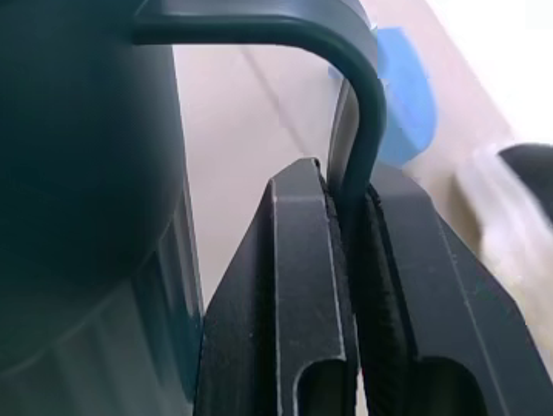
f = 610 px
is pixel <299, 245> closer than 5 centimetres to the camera no
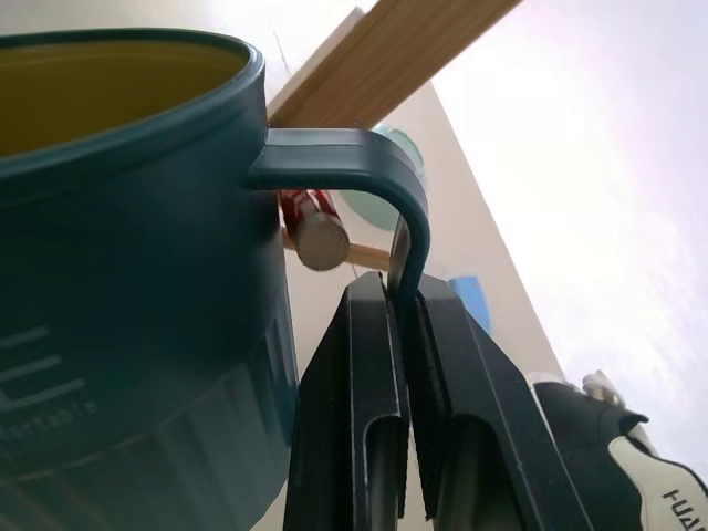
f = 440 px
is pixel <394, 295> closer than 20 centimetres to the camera yes
